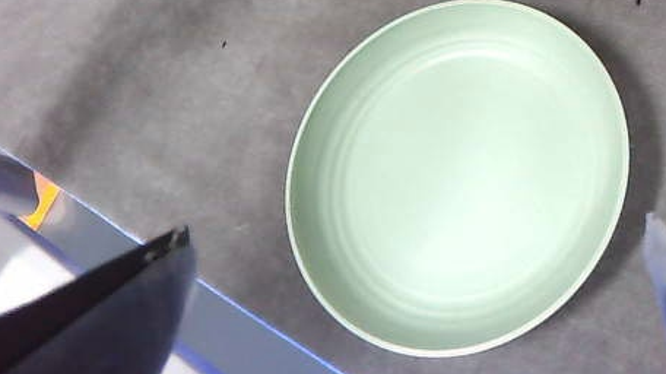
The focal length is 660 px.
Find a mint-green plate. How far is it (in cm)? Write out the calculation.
Location: (456, 177)
Edge pixels: (326, 308), (587, 47)
Size in the image = sqrt((587 - 326)**2 + (308 - 47)**2) = 369 px
Real size ~ 19.9 cm
Depth = focal length * real size / size in the image = 660 * 19.9 / 369 = 35.6 cm
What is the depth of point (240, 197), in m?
0.442
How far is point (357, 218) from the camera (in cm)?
39.2
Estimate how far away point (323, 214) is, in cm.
39.4
